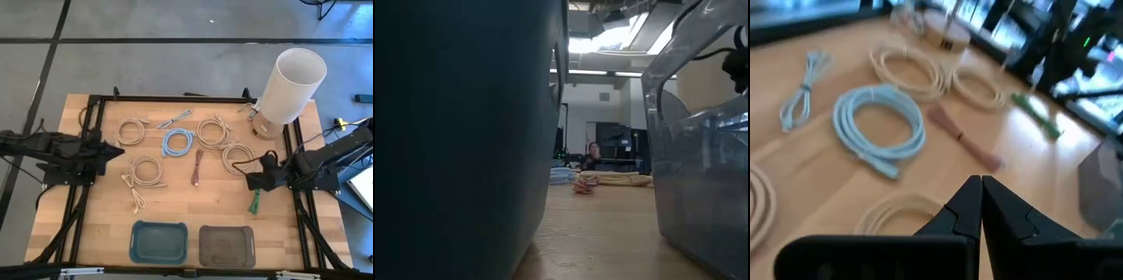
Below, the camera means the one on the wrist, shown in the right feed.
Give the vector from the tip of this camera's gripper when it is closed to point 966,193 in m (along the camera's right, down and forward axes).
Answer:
(-0.008, -0.002, -0.023)

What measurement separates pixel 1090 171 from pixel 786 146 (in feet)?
1.72

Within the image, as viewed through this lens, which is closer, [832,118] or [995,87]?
[832,118]

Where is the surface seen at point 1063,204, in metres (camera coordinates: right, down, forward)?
(0.232, 0.117, 0.439)

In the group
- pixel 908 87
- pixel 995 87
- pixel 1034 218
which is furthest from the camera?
pixel 995 87

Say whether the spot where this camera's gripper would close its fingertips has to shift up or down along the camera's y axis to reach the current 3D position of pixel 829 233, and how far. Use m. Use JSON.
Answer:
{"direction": "down", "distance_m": 0.075}

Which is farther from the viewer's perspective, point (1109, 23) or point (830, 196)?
point (1109, 23)

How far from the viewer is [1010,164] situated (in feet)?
1.48

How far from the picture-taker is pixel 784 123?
1.044ft

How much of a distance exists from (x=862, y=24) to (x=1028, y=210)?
0.59 m

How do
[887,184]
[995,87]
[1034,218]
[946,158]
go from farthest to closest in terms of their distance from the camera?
[995,87] > [946,158] > [887,184] > [1034,218]

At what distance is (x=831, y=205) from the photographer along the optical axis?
0.28 meters

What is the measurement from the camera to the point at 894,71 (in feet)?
1.62

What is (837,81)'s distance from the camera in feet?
1.35

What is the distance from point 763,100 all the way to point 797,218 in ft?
0.56

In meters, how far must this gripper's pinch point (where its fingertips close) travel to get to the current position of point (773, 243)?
0.22

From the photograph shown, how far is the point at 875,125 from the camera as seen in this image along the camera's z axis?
383mm

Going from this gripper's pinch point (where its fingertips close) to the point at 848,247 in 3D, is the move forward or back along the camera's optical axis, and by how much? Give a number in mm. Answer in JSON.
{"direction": "back", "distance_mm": 72}

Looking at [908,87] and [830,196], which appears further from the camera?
[908,87]

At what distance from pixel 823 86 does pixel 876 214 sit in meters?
0.22

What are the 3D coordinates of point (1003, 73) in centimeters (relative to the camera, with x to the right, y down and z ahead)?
(19.1, -19.0, 70.8)

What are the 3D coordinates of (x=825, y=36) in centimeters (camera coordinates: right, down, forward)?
(-20.2, -19.1, 47.9)

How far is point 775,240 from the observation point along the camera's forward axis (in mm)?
241

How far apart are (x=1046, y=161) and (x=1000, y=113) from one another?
0.14 meters

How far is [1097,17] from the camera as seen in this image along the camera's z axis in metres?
0.47

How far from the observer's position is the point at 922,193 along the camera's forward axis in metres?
0.34

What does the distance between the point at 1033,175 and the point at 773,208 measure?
0.40 metres
